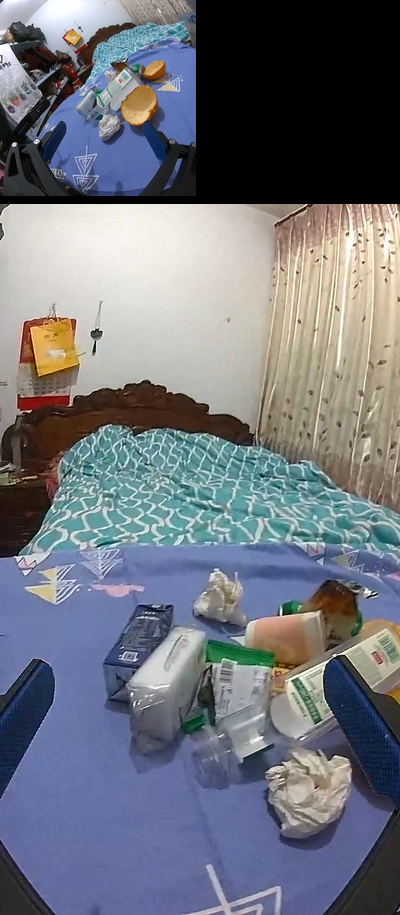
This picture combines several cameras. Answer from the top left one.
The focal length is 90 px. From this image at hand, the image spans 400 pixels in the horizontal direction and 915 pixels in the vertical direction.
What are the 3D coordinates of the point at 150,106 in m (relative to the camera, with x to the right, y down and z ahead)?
(0.113, 0.018, 0.176)

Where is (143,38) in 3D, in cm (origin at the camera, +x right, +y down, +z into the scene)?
(58.9, -78.8, 93.6)

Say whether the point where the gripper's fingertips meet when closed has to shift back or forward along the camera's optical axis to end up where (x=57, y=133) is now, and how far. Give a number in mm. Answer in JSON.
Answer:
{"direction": "back", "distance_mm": 39}

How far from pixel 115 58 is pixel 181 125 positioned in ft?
3.27

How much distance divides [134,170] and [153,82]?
10.84 inches

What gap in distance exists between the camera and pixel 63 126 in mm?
105

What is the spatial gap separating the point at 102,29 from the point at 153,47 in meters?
2.00

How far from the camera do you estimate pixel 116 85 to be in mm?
237

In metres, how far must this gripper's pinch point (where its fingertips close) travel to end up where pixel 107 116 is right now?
0.11

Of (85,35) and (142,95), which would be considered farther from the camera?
(85,35)

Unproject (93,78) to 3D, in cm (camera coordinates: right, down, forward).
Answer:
(-3.4, -16.4, 75.8)

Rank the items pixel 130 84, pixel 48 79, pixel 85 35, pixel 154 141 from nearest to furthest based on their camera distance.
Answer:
pixel 154 141
pixel 130 84
pixel 48 79
pixel 85 35

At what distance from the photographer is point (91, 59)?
2.30 meters

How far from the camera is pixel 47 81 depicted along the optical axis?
162.7 centimetres

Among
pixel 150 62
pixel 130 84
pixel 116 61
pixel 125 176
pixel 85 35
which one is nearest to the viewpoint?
pixel 125 176

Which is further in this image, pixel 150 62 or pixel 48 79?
pixel 48 79

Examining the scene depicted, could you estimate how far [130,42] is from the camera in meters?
1.16

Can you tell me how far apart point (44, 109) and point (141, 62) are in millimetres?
500

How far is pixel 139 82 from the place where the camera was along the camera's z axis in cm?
21.7

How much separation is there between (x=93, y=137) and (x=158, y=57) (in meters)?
0.48

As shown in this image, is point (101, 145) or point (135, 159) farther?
point (101, 145)

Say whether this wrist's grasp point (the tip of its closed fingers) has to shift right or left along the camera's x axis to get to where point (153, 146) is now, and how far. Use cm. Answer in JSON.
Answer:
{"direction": "right", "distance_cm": 4.8}

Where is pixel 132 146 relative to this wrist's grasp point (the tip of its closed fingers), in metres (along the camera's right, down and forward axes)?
(0.065, 0.073, 0.048)

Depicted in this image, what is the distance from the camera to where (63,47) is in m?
2.18

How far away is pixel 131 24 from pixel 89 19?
1092 mm

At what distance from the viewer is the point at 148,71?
11.49 inches

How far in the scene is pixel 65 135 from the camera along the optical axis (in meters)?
0.38
